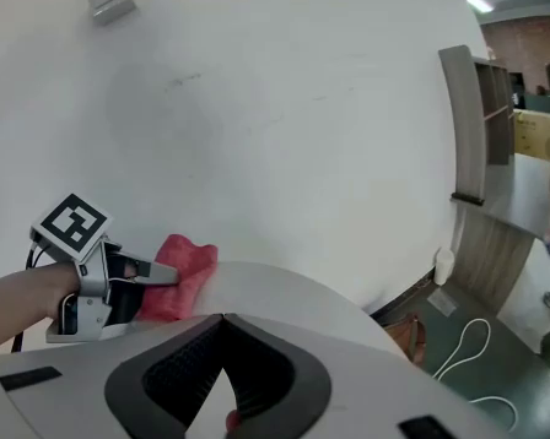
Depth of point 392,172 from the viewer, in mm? approximately 526 mm
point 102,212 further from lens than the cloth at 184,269 no
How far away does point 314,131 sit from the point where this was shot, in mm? approximately 409 mm
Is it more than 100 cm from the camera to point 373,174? no
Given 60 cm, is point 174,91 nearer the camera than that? yes
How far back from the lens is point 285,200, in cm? approximately 44.2 cm
